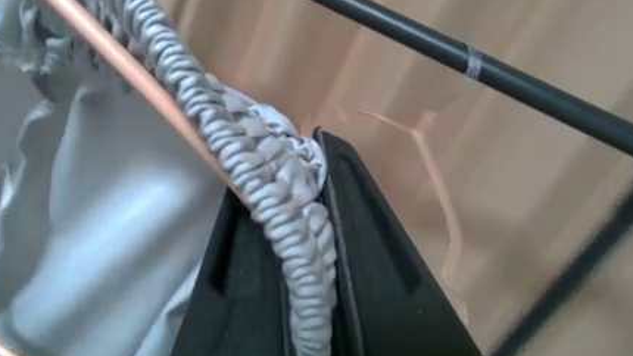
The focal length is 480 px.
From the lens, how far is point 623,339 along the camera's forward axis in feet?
2.022

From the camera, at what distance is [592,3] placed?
0.487 m

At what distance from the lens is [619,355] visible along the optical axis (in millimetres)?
624

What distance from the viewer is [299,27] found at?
0.584 meters

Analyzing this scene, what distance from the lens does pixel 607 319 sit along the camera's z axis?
614mm

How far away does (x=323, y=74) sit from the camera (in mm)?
605

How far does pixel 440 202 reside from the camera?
623 millimetres

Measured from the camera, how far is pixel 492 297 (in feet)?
2.110

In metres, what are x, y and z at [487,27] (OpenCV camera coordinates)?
(0.184, -0.163, 0.532)

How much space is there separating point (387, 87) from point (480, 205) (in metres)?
0.184

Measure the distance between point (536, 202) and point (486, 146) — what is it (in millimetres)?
86

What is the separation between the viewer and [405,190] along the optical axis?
0.637 metres

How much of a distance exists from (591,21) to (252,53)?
37.3cm

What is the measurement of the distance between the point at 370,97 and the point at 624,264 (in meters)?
0.351

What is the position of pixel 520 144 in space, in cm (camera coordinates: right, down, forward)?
(23.1, -3.8, 56.9)

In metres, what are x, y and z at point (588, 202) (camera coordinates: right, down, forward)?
(0.306, 0.027, 0.575)
